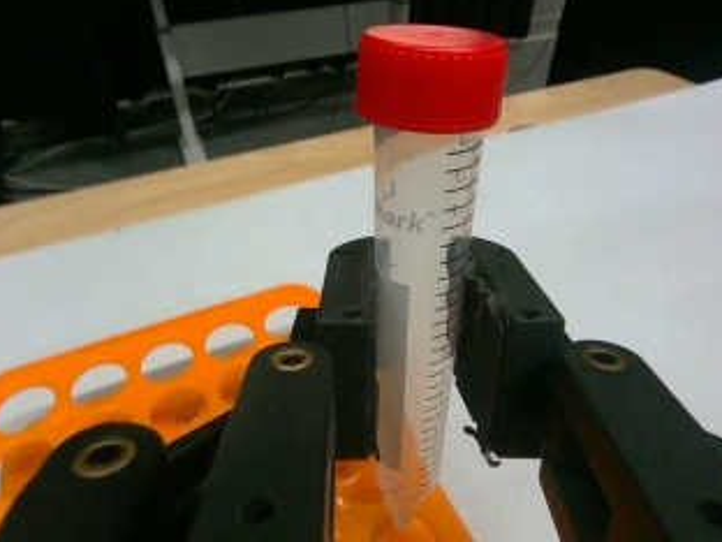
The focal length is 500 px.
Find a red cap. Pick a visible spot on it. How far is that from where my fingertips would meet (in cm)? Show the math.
Where the fingertips would meet: at (413, 298), depth ≈ 11.4 cm
Red cap: at (429, 68), depth ≈ 5.8 cm
Ahead = object depth - fingertip depth = 5.8 - 11.4 = -5.6 cm
Right of the fingertips ≈ -0.3 cm
Down from the fingertips ≈ -3.0 cm
Total distance = sqrt(ahead^2 + right^2 + down^2) = sqrt((-5.6)^2 + (-0.3)^2 + (-3.0)^2) = 6.4 cm
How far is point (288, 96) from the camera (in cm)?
202.3
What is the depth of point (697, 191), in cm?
35.1
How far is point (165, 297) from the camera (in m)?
0.268
